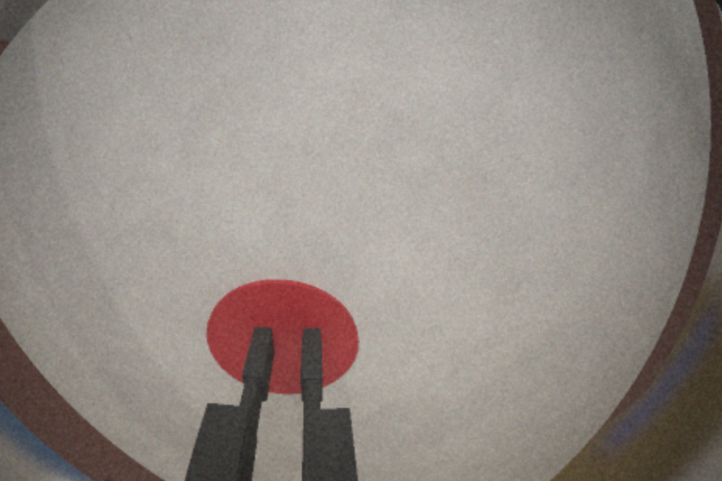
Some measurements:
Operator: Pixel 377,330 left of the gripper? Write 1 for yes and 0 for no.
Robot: 0
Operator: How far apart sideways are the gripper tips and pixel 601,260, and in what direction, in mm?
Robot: 231 millimeters to the right
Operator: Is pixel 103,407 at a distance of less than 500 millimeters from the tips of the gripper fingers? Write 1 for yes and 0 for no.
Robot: 1
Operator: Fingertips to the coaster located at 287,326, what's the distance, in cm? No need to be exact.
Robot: 1 centimeter
